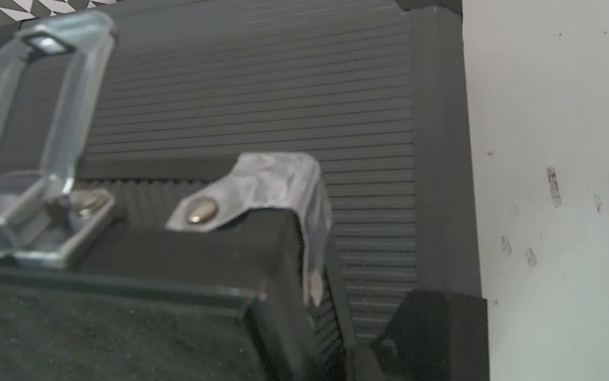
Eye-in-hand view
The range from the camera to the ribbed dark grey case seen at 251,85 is 0.213 m.
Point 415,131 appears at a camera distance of 0.176 m.
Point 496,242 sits 0.255 m from the camera.
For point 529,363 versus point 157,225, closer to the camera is point 157,225.
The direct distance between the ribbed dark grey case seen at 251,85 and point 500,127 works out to 0.166 m.
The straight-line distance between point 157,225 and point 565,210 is 0.251 m.
